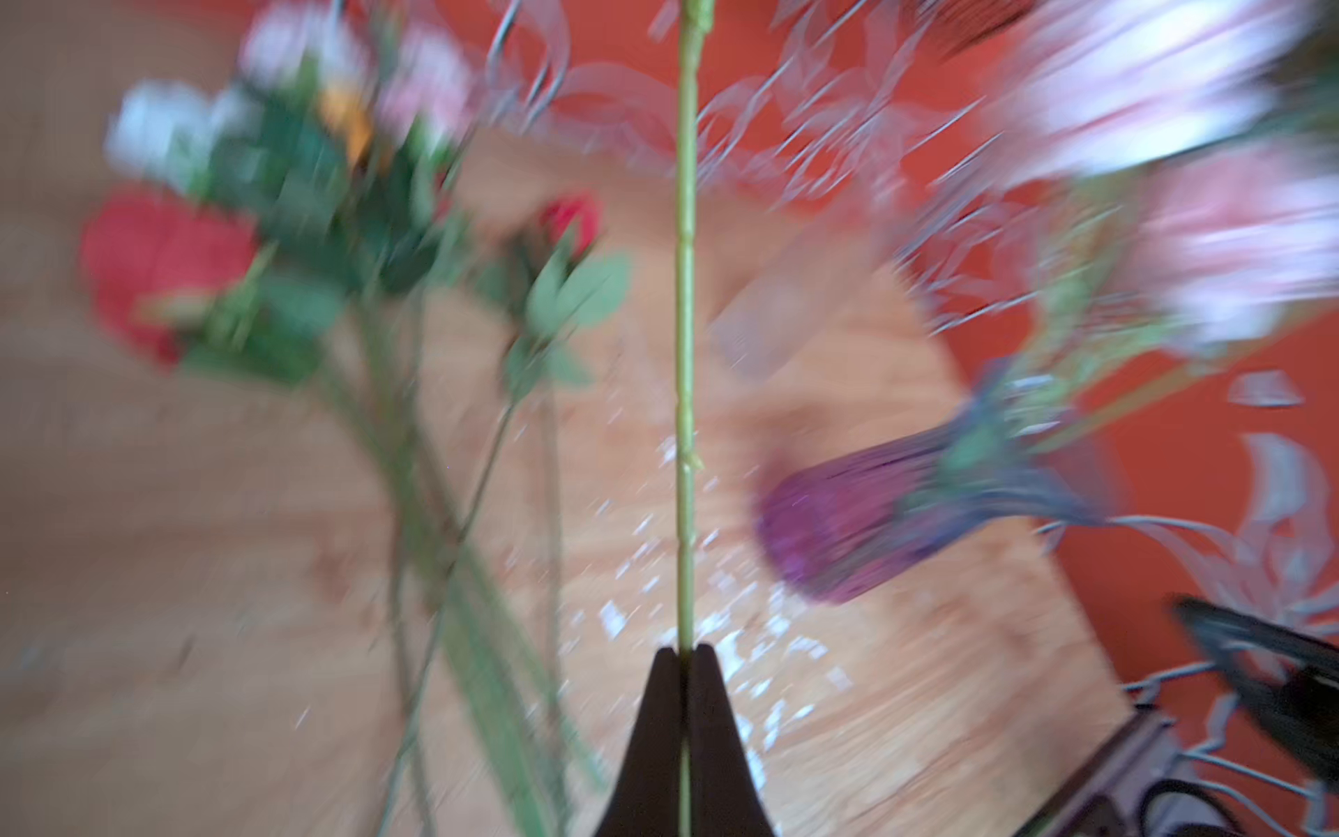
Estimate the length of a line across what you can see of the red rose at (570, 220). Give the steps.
Actual size ≈ 5.0 cm
Opposite edges: (558, 241), (587, 194)
Size in the image = sqrt((587 - 558)^2 + (241 - 194)^2) = 55 px
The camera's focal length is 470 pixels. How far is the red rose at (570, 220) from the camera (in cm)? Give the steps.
Depth = focal length * actual size / size in the image = 470 * 5.0 / 55 = 42.7 cm
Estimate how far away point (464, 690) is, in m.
0.263
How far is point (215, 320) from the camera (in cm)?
25.9
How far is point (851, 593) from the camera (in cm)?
37.5
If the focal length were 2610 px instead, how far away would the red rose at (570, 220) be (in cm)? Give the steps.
Depth = focal length * actual size / size in the image = 2610 * 5.0 / 55 = 237.3 cm
